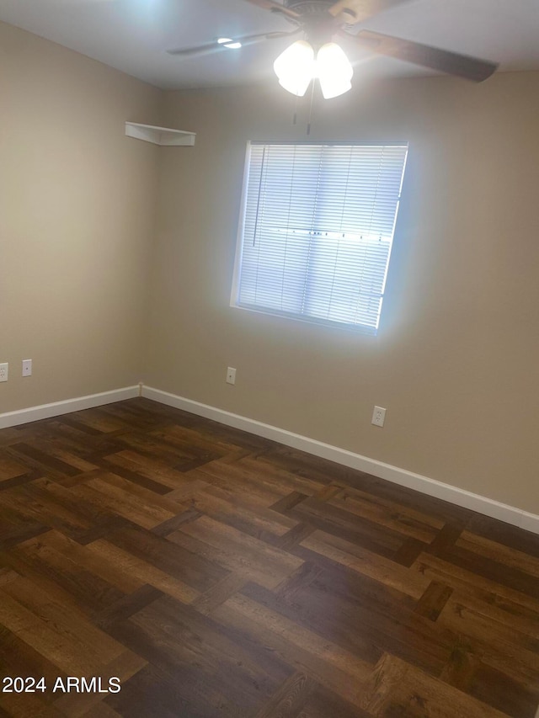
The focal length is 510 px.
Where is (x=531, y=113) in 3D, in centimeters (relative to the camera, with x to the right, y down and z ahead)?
(134, -126, 261)

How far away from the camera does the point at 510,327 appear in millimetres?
2785

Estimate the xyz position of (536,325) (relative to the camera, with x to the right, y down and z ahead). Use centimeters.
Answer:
(142, -18, 272)

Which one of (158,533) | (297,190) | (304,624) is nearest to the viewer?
(304,624)

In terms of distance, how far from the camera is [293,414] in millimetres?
3572

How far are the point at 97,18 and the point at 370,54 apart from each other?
1381mm

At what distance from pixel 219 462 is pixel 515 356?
5.99ft

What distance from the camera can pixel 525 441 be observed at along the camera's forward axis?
2801 millimetres

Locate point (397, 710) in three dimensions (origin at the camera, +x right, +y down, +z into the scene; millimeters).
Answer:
(398, 1096, 1597)

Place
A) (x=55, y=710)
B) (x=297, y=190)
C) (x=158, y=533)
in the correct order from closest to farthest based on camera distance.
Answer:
(x=55, y=710)
(x=158, y=533)
(x=297, y=190)

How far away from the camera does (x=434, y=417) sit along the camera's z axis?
3.05 m

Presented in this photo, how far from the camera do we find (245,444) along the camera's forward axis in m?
3.52

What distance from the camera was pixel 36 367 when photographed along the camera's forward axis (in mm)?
3393

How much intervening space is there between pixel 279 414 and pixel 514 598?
184 centimetres

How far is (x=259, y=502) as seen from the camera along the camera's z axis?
2781 mm

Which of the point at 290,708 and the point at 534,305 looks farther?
the point at 534,305

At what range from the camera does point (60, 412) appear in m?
3.60

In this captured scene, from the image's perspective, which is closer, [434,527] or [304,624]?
[304,624]

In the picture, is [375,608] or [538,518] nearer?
[375,608]

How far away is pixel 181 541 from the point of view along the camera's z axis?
7.62 ft

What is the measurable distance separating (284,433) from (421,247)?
1541 mm

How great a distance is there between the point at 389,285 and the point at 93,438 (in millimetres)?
2099

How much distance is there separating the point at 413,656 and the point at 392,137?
8.69 feet
